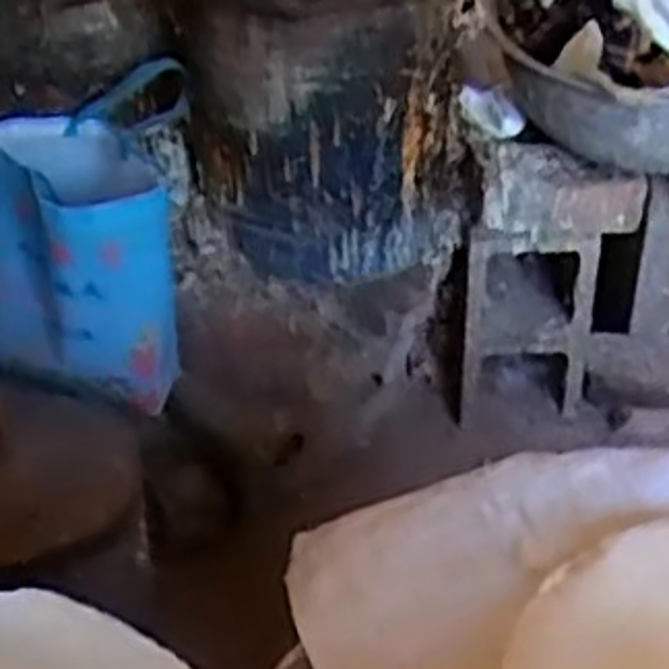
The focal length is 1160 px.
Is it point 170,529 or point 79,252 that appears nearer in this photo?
point 79,252

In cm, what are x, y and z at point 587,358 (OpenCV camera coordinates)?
(40.7, 3.7, 188.0)

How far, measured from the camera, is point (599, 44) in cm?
159.3

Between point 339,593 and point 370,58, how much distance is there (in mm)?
731

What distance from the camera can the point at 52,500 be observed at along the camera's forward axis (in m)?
1.508

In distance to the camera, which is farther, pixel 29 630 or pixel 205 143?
pixel 205 143

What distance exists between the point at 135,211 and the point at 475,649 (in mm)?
752

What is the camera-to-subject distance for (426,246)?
1.733 meters

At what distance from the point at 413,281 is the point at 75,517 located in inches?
23.68

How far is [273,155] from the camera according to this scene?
4.962 ft

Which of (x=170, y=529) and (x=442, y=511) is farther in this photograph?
(x=170, y=529)

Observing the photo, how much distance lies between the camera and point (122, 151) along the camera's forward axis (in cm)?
156.8

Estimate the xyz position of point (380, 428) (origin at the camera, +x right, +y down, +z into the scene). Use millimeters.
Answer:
(78, 156, 1961)

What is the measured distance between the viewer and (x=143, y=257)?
4.874ft

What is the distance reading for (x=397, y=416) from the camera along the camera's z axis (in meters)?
1.972

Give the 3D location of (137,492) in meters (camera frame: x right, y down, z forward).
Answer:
(-0.262, 0.208, 1.562)

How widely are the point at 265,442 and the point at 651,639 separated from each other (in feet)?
2.925

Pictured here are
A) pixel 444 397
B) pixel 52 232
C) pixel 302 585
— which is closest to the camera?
pixel 302 585

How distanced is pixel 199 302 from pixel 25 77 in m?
0.388

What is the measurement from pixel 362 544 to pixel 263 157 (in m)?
0.678

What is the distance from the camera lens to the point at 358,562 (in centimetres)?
97.1

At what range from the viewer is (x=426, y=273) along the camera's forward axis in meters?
1.759

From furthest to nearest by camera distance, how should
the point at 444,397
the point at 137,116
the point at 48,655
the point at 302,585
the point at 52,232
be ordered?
the point at 444,397 > the point at 137,116 > the point at 52,232 > the point at 302,585 > the point at 48,655
